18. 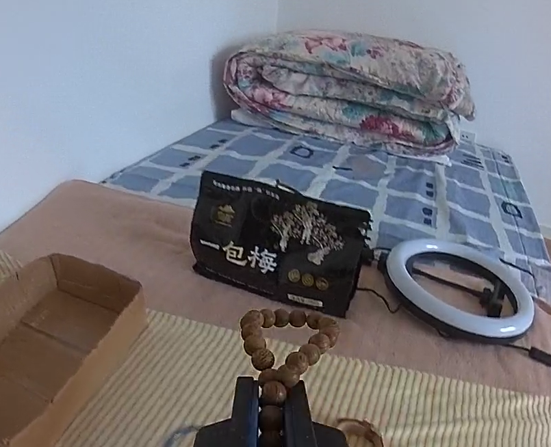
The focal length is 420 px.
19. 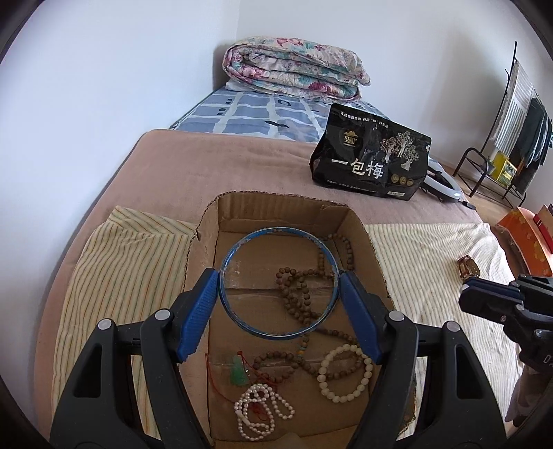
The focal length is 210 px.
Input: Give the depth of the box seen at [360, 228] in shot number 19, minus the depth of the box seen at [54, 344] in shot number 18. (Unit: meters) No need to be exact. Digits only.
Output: -0.22
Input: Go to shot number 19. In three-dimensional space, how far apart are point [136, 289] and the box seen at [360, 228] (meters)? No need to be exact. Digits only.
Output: 0.26
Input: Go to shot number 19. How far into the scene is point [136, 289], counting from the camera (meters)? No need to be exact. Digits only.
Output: 0.19
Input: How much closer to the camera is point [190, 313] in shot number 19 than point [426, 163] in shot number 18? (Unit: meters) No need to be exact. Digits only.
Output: 1.11
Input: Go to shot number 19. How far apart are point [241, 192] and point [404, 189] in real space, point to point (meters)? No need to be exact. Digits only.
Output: 0.34
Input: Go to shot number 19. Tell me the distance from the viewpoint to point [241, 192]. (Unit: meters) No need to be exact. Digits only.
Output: 0.23
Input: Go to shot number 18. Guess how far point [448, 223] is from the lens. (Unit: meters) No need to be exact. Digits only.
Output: 0.87
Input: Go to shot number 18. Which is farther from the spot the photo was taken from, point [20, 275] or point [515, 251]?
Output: point [515, 251]
